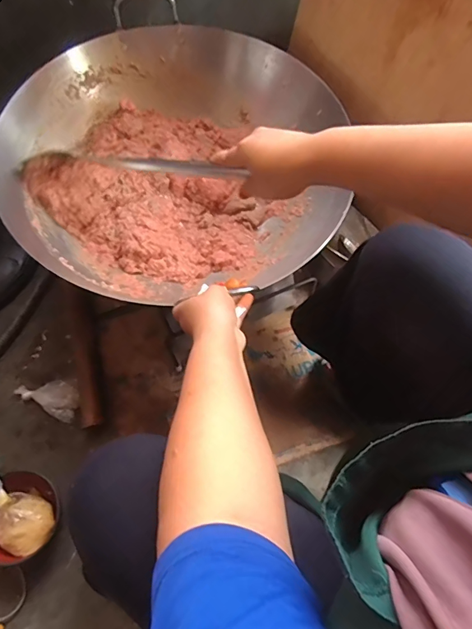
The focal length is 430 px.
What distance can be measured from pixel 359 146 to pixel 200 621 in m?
0.381

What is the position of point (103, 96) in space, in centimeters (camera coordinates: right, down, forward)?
(-26.0, -42.7, 86.2)

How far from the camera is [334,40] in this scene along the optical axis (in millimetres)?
785

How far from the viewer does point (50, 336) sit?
90.0 cm

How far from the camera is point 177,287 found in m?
0.722

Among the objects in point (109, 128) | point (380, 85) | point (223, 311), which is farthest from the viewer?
point (109, 128)

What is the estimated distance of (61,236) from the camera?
2.434 feet

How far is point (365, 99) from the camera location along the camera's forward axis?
0.794 metres

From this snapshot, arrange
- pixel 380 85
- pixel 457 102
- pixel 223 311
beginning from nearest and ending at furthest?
pixel 223 311
pixel 457 102
pixel 380 85

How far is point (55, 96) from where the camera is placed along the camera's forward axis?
2.645 ft

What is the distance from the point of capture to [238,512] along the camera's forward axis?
27.8cm

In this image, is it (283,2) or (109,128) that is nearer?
(109,128)

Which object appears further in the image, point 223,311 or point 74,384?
point 74,384

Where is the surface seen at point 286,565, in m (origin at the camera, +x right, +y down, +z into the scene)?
(0.031, 0.156, 0.258)

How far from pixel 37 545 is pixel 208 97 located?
35.80 inches

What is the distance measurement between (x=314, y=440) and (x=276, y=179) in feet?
1.808

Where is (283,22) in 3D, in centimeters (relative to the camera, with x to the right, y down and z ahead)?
(12.1, -74.0, 111.1)

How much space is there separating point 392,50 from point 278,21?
1.708 ft

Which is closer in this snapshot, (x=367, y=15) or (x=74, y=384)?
(x=367, y=15)

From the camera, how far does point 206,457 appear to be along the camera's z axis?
0.986 feet

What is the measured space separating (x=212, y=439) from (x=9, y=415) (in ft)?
2.261

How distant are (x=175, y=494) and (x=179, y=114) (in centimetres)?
84.8

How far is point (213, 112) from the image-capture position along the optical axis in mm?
944
